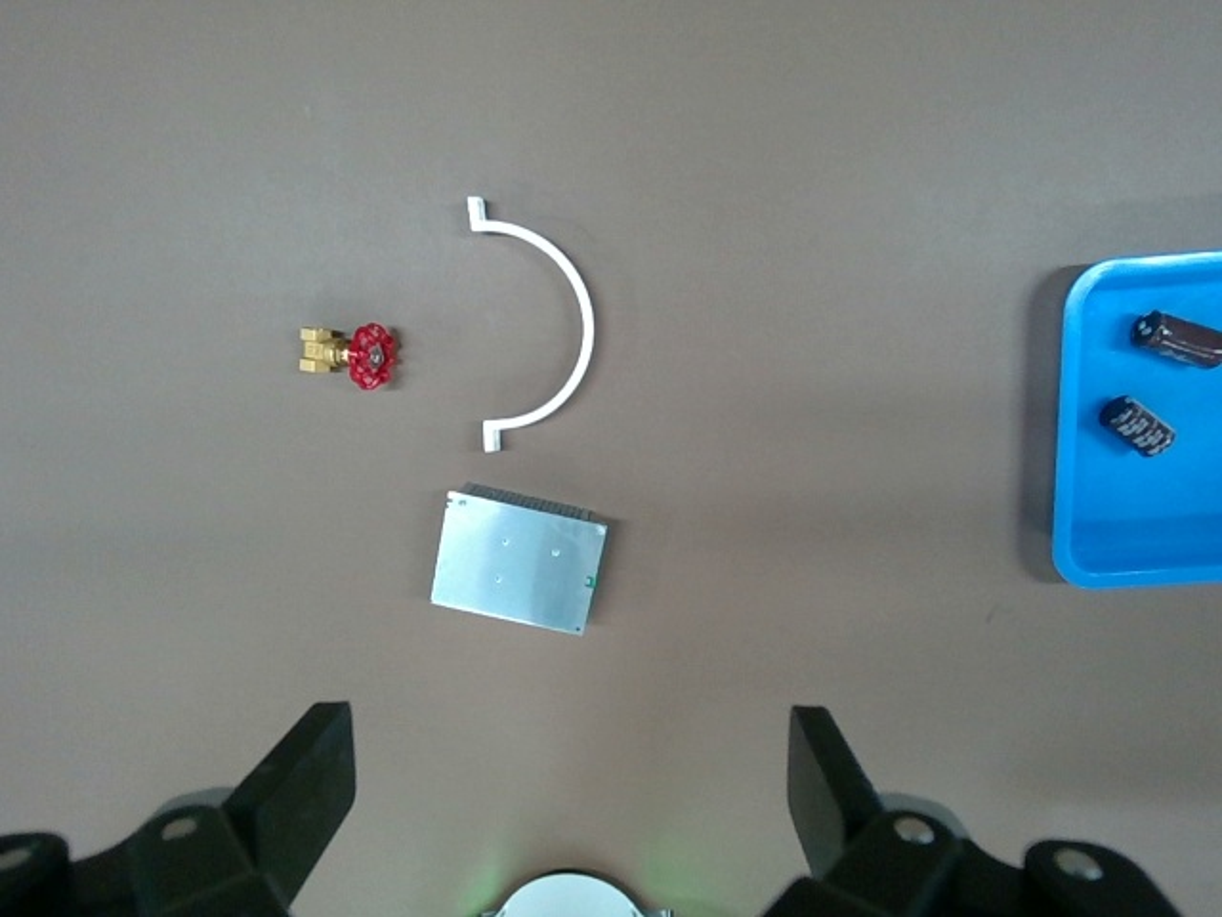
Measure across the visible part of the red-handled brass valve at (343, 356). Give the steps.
Physical span: about 7.4 cm
Edge pixels: (302, 356), (396, 356)
Span in pixels = 396 - 302 = 94 px
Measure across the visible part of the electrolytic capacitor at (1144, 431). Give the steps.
Physical span: about 5.6 cm
Edge pixels: (1109, 403), (1165, 448)
Span in pixels = sqrt((1165 - 1109)^2 + (448 - 403)^2) = 72 px
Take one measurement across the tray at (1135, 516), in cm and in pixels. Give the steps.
Physical span: about 26.0 cm
Edge pixels: (1137, 258), (1137, 585)
Span in pixels = 585 - 258 = 327 px
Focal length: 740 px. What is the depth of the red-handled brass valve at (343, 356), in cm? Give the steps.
Depth = focal length * physical span / span in pixels = 740 * 7.4 / 94 = 58.3 cm
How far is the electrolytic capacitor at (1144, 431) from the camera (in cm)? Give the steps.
Depth = focal length * physical span / span in pixels = 740 * 5.6 / 72 = 57.6 cm
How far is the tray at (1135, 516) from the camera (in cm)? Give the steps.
Depth = focal length * physical span / span in pixels = 740 * 26.0 / 327 = 58.8 cm
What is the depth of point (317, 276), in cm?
59.8
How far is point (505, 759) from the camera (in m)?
0.685
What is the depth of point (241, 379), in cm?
61.7
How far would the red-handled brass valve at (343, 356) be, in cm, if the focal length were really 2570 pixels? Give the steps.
Depth = focal length * physical span / span in pixels = 2570 * 7.4 / 94 = 202.3 cm
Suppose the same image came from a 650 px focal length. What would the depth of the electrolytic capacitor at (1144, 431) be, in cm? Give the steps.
Depth = focal length * physical span / span in pixels = 650 * 5.6 / 72 = 50.6 cm
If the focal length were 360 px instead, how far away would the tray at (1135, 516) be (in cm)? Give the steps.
Depth = focal length * physical span / span in pixels = 360 * 26.0 / 327 = 28.6 cm
